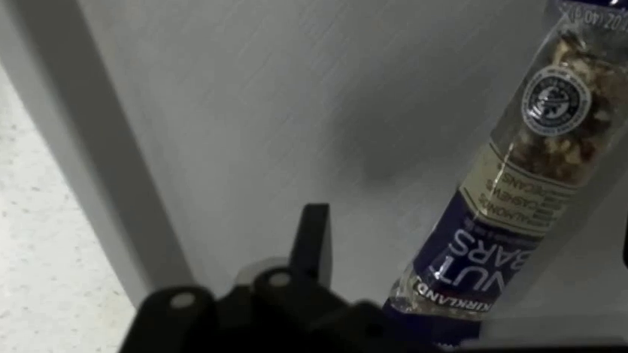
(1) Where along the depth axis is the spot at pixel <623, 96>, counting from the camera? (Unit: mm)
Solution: 144
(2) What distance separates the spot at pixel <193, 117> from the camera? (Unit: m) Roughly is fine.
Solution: 0.19
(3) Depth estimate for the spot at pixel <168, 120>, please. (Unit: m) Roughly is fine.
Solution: 0.19
